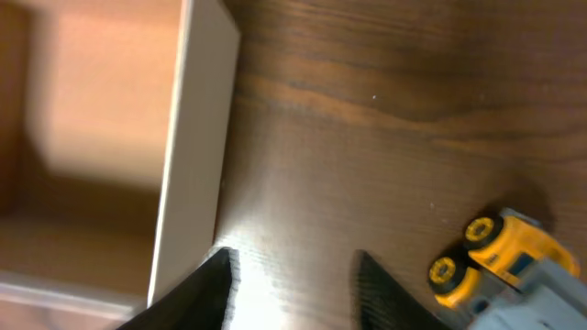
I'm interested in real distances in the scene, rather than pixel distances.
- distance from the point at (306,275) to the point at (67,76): 11 in
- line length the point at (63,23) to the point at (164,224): 9 in
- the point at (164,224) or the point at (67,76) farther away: the point at (67,76)
